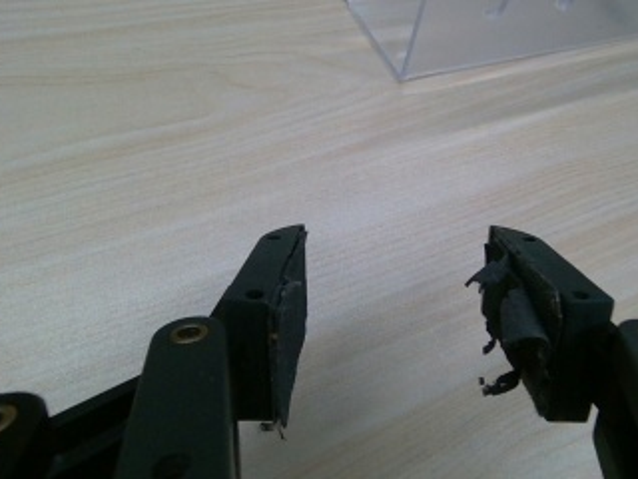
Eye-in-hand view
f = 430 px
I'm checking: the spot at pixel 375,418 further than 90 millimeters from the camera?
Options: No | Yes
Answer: Yes
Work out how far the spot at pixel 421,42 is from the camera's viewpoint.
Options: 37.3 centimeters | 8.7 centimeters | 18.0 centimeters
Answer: 18.0 centimeters
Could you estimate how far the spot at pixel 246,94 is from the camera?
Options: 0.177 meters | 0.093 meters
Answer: 0.177 meters
